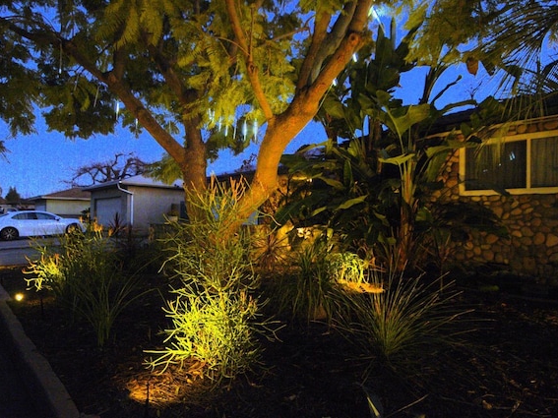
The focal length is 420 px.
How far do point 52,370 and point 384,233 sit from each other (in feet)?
16.1

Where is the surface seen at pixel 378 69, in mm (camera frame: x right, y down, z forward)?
(1790, -2516, 7587)

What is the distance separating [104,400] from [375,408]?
206 centimetres

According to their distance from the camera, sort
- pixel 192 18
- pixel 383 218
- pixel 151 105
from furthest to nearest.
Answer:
pixel 151 105 → pixel 192 18 → pixel 383 218

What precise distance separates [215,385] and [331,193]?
440cm

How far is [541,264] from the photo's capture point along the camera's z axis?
22.7 ft

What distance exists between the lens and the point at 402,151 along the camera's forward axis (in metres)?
7.34

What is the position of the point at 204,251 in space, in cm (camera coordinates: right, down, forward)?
(-73, 41, 410)

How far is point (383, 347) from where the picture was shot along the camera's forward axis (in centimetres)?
351

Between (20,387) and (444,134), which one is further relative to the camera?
(444,134)

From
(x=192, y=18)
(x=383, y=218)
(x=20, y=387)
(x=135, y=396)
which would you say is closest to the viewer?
(x=135, y=396)

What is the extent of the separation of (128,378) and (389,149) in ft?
19.7

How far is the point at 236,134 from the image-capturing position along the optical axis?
1202 centimetres

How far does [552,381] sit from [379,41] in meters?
6.27

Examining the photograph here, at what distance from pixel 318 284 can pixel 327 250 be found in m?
0.71

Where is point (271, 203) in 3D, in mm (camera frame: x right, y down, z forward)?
(-152, -114, 8165)

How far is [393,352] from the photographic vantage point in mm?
3481

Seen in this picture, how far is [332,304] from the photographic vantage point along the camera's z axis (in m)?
4.76

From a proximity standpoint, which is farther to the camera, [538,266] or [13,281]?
[13,281]

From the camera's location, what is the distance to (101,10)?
8224 millimetres

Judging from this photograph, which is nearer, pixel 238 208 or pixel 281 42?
pixel 238 208

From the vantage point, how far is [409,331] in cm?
360

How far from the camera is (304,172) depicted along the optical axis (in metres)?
7.52
